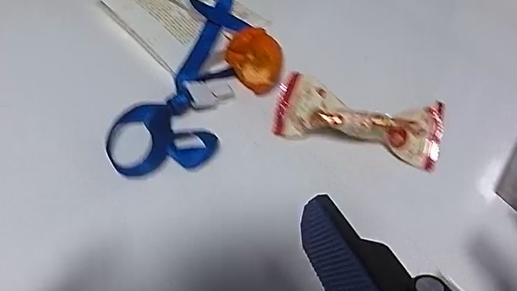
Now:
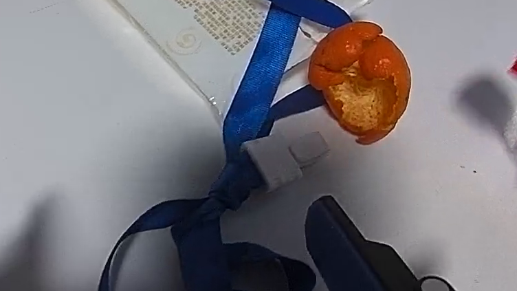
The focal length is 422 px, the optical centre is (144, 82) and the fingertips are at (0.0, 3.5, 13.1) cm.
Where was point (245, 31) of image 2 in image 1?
[191, 34]
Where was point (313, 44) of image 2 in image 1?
[229, 42]
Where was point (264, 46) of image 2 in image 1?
[200, 40]
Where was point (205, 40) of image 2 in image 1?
[169, 38]
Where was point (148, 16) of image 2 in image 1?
[138, 26]
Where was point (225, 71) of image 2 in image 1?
[178, 53]
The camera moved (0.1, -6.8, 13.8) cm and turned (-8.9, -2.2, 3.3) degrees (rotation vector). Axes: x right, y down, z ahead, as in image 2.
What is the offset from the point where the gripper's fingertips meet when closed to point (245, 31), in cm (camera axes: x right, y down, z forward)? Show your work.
Match in image 1: (191, 34)
Lens distortion: small
Without the rotation = (191, 34) rotated by (8.9, 2.2, -3.3) degrees = (204, -38)
Parallax in y = -38 - 31 = -69 px
Pixels from centre = -38 - 82 = -120 px
Depth = (focal length * move down - pixels from centre * move ahead) / parallax = (422 * (-6.8) - (-120) * 13.8) / (-69) = (-2869.6 - (-1656)) / (-69) = -1213.6 / (-69) = 17.6 cm
Right of the camera = (x - centre x) * depth / focal length = (245 - 144) * 17.6 / 422 = 4.2 cm
Down from the camera = (y - centre y) * depth / focal length = (31 - 82) * 17.6 / 422 = -2.1 cm
Offset = (right, down, depth) - fingertips = (4.2, -2.1, 17.6) - (0.0, 3.5, 13.1) = (4.2, -5.6, 4.5) cm
If I closed now, would that point be between the fingertips? no
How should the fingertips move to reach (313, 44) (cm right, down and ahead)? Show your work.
Match in image 1: (229, 42)
Lens distortion: large, but it has little effect on this depth
Without the rotation = (229, 42) rotated by (8.9, 2.2, -3.3) degrees = (244, -32)
Parallax in y = -32 - 44 = -76 px
Pixels from centre = -32 - 82 = -114 px
Depth = (focal length * move down - pixels from centre * move ahead) / parallax = (422 * (-6.8) - (-114) * 13.8) / (-76) = (-2869.6 - (-1573.2)) / (-76) = -1296.4 / (-76) = 17.1 cm
Right of the camera: about 7.3 cm
Down from the camera: about -1.6 cm
Offset = (right, down, depth) - fingertips = (7.3, -1.6, 17.1) - (0.0, 3.5, 13.1) = (7.3, -5.1, 4.0) cm
If I closed now, would that point be between the fingertips? no
